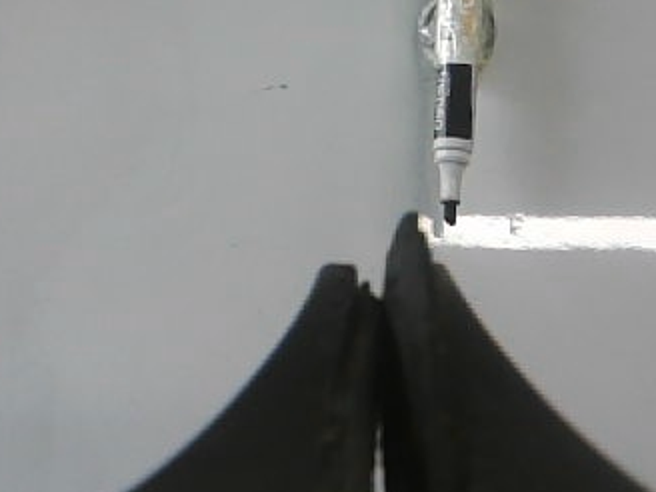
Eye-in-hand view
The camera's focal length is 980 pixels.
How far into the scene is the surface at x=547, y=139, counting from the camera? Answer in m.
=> The surface at x=547, y=139 sits about 0.373 m away.
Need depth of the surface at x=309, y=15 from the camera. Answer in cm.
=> Around 37.8 cm.
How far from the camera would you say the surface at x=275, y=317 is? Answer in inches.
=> 14.6 in, roughly.
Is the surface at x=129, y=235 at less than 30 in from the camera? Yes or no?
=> Yes.
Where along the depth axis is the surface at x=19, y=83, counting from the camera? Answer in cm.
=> About 37.7 cm.
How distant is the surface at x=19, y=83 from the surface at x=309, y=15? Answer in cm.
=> Roughly 11.3 cm.
